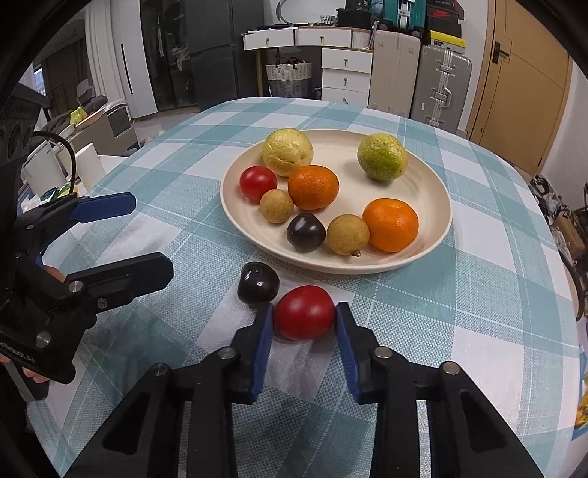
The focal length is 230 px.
From the viewpoint of this photo, pixel x=280, y=95 is 183.4 centimetres away.
Out of pixel x=426, y=376 and pixel x=152, y=237, closest to the camera is pixel x=426, y=376.
Pixel x=449, y=162 sits 27.1 centimetres from the camera.
Looking through the camera, pixel x=475, y=275 is about 14.2 centimetres away.
From the lens, pixel x=160, y=113 is about 290.7 centimetres away.
